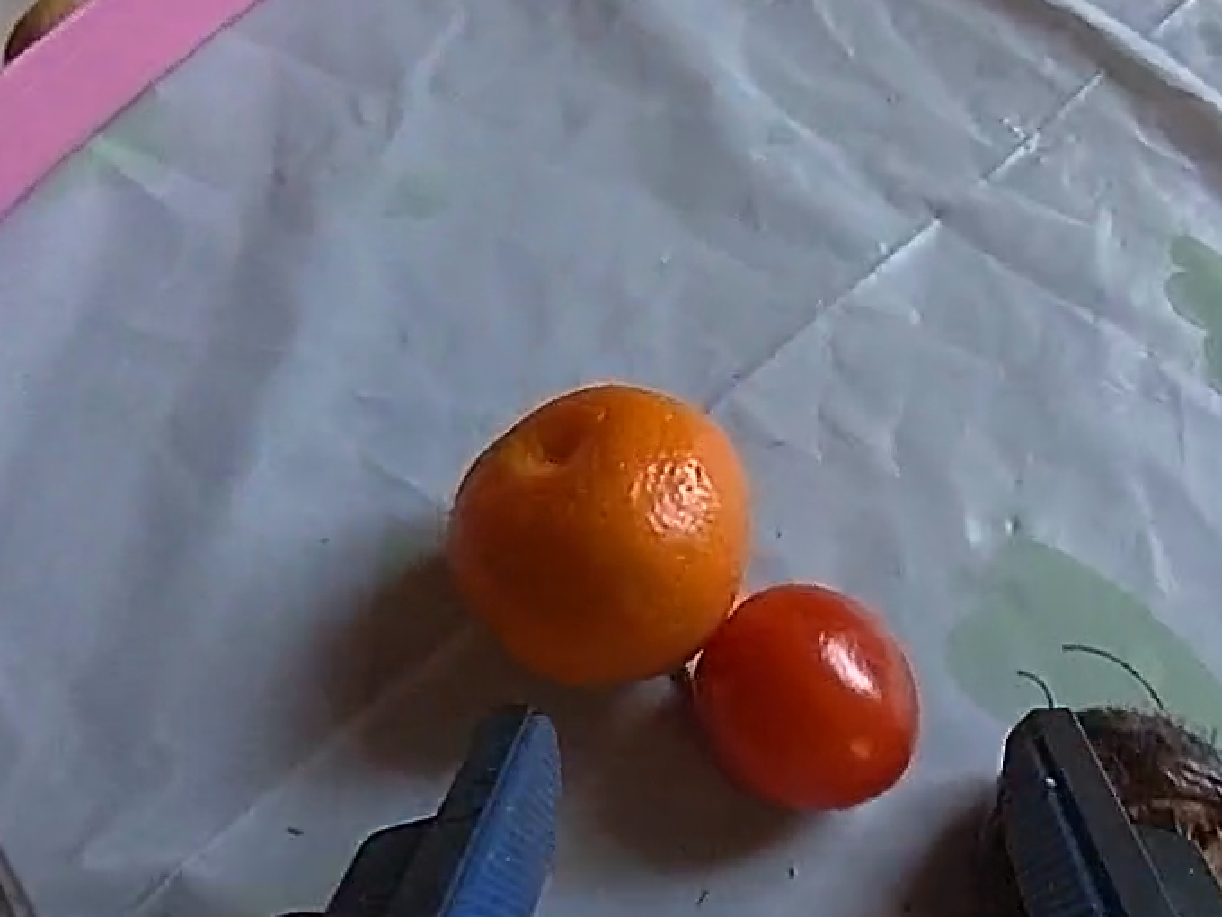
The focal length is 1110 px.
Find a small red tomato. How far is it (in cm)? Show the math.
Pixel: (800, 675)
Edges: (770, 588), (843, 808)
Apparent span = sqrt((843 - 770)^2 + (808 - 588)^2) = 232 px
Physical span ≈ 3.0 cm
Distance from the camera = focal length * physical span / apparent span = 1110 * 3.0 / 232 = 14.4 cm
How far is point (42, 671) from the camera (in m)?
0.133
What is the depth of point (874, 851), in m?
0.145
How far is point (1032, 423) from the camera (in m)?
0.192
